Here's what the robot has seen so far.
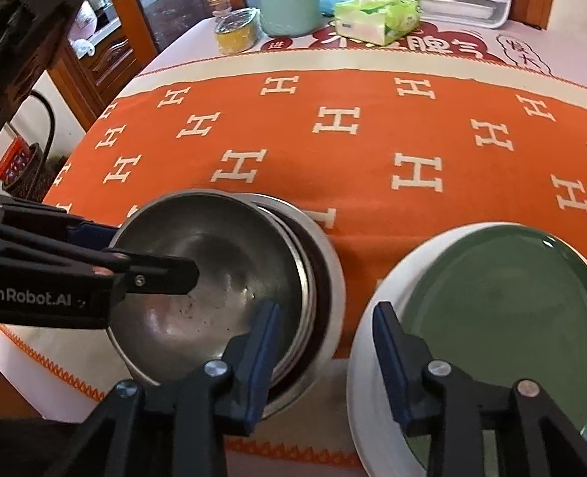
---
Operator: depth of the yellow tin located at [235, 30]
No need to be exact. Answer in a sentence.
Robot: Looking through the camera, the yellow tin located at [235, 30] is about 17 in away.
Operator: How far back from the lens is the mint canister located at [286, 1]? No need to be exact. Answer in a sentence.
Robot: The camera is separated from the mint canister located at [286, 1] by 16 in.
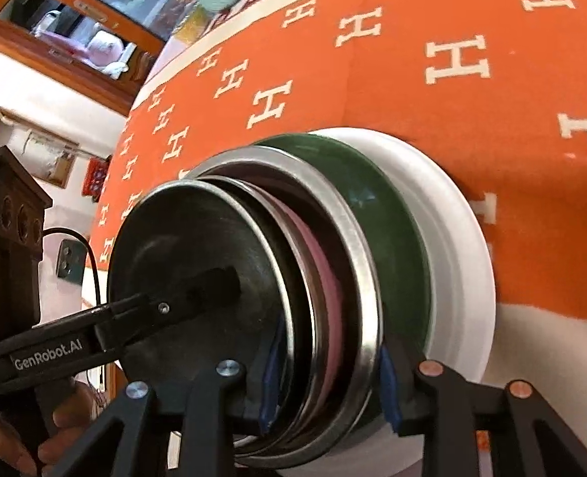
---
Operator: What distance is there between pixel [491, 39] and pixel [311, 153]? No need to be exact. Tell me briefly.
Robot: Straight-line distance, pixel [491, 39] to pixel [311, 153]: 6 in.
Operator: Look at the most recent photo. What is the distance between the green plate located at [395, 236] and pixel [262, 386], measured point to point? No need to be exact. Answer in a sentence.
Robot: The segment joining the green plate located at [395, 236] and pixel [262, 386] has a length of 3 in.
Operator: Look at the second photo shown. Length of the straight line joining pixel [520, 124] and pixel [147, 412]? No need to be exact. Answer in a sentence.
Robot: In the real scene, pixel [520, 124] and pixel [147, 412] are separated by 8 in, point to point.
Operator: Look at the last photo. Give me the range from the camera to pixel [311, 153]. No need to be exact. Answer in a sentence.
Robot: Pixel [311, 153] has a depth from the camera of 6 in.
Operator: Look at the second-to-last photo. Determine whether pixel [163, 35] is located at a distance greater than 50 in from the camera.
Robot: No
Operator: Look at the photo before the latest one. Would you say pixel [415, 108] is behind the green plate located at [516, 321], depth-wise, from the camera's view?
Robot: Yes
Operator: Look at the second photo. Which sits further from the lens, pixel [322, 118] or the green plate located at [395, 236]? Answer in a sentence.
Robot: Between the green plate located at [395, 236] and pixel [322, 118], the more distant from the lens is pixel [322, 118].
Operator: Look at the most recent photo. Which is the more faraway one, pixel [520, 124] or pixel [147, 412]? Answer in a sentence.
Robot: Of the pair pixel [520, 124] and pixel [147, 412], the one farther out is pixel [520, 124].
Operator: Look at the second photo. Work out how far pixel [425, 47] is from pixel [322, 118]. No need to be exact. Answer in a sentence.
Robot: Measured point to point, pixel [425, 47] and pixel [322, 118] are 4 in apart.
